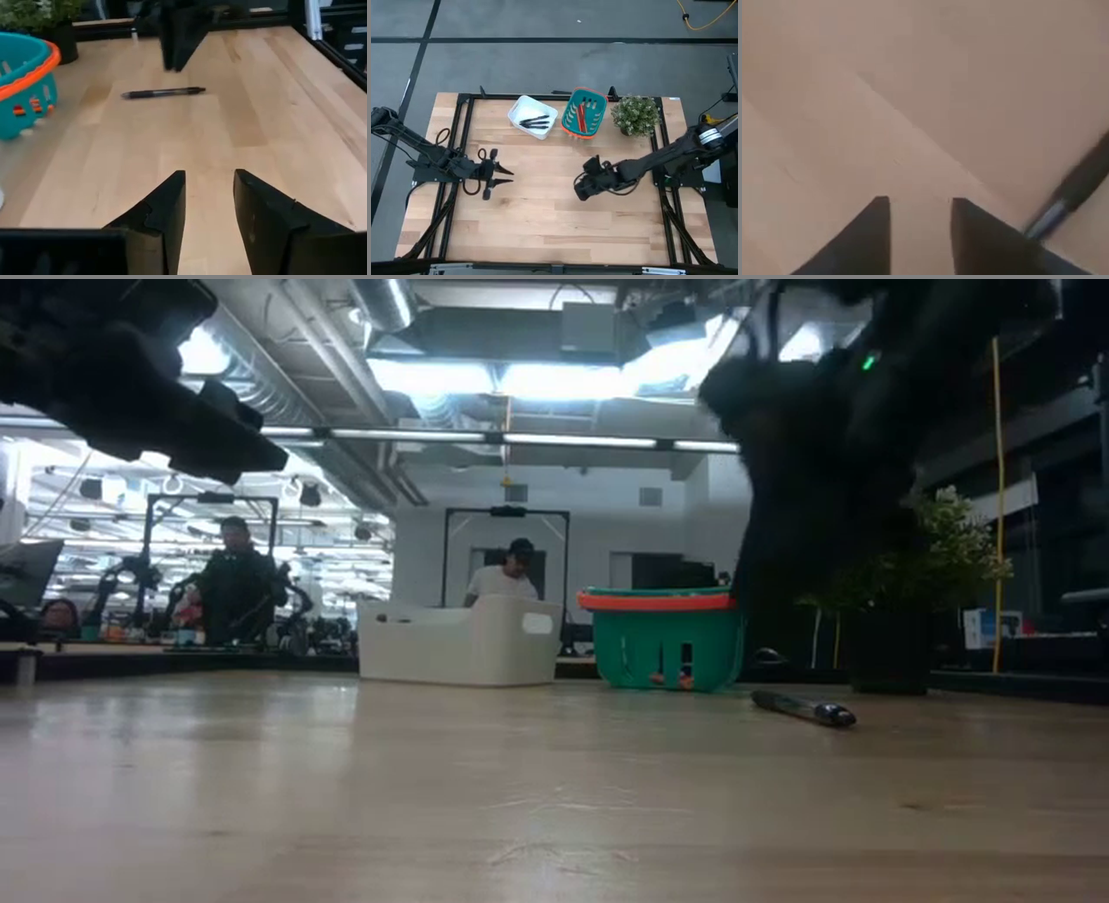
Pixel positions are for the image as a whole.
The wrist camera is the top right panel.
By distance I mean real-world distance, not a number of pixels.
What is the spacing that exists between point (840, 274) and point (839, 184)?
0.404 ft

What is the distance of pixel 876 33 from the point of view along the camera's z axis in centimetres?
19.4

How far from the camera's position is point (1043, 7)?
183 mm

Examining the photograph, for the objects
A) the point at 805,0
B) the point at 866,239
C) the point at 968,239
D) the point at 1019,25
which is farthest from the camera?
the point at 805,0

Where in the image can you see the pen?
(1091, 169)

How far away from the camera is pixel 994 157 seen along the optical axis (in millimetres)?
172

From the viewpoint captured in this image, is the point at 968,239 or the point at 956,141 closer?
the point at 968,239

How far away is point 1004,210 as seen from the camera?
0.546 feet

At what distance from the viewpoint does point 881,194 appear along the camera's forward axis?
0.577 feet

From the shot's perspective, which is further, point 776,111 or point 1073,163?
point 776,111

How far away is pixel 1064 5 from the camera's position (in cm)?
18.1

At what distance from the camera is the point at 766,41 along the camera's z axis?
0.203m

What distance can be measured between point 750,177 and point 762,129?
2.6 cm

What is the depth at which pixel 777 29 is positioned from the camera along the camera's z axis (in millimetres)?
204

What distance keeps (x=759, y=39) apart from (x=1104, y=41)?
173 mm

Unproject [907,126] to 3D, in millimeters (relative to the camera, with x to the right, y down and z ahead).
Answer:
(-9, -5, 181)

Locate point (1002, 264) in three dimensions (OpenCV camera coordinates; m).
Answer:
(0.015, 0.024, 0.074)

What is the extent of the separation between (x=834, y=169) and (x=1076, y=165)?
10.9 centimetres
